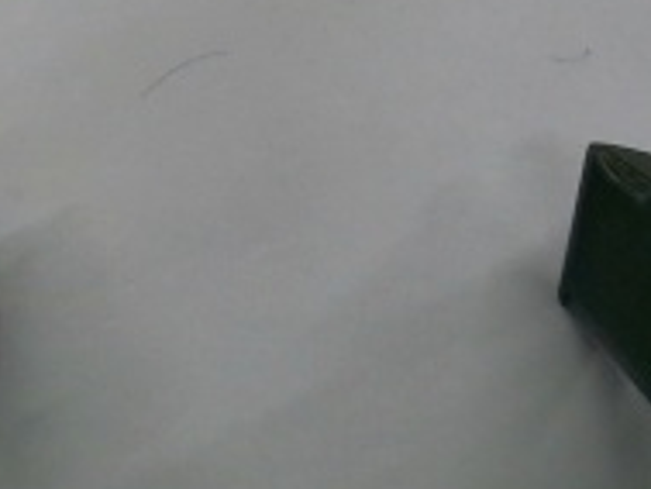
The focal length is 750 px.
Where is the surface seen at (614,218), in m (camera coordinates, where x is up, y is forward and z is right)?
(0.003, 0.087, 0.031)

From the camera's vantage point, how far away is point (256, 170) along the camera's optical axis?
0.112 meters

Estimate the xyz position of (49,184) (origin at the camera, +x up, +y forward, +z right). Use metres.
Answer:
(0.009, 0.108, -0.041)

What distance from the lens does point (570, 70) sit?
12.5cm

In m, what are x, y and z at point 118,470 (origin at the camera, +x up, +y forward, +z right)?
(-0.029, 0.094, -0.026)

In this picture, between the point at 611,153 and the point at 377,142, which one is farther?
the point at 377,142

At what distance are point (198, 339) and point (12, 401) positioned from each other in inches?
1.01

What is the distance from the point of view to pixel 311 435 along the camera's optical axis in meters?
0.098

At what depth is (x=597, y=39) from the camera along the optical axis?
0.128m

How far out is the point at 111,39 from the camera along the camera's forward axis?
0.119 m

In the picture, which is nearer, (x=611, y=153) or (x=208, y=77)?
(x=611, y=153)

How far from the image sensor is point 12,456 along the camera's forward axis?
93 millimetres

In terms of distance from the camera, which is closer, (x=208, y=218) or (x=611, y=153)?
(x=611, y=153)

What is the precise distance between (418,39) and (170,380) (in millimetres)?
68

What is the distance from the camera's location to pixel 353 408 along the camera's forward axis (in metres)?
0.100

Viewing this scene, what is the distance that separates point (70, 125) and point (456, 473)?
0.243 feet

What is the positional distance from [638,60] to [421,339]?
61 mm

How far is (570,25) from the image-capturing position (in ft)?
0.421

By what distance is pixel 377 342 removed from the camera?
4.09 inches
